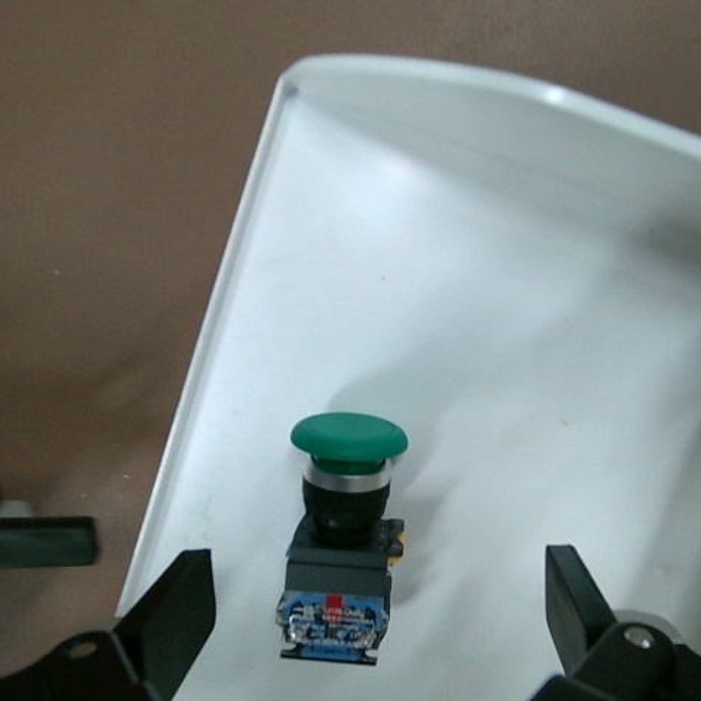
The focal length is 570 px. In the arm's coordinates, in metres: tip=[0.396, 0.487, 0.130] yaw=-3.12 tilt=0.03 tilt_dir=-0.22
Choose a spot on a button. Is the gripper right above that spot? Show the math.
Button: at (348, 504)
Spot straight below the gripper: (386, 518)
Offset right in the image ≈ -0.012 m
Offset up in the image ≈ 0.008 m
Image right, in the arm's axes = (cos(yaw), sin(yaw)) = (cos(-3.12), sin(-3.12)) = (-1.000, -0.022)
Image up, in the arm's axes = (-sin(yaw), cos(yaw)) = (0.022, -1.000)
Move = offset right × image right + offset up × image up = -0.012 × (-1.000, -0.022) + 0.008 × (0.022, -1.000) = (0.012, -0.008) m
Target = tip + move = (0.396, 0.487) + (0.012, -0.008) = (0.408, 0.479) m
Distance to move = √(0.012² + (-0.008)²) = 0.014 m
Lined up (within 0.02 m)? 0.014 < 0.02, so yes
